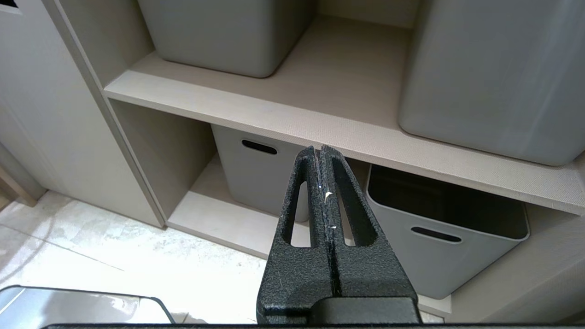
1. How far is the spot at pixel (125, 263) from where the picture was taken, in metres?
0.755
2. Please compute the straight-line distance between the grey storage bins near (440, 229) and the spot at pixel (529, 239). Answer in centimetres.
13.1
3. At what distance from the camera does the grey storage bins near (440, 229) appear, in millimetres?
482
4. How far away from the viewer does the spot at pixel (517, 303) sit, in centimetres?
46.4
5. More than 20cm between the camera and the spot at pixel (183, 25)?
yes
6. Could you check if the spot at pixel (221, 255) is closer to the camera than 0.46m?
no
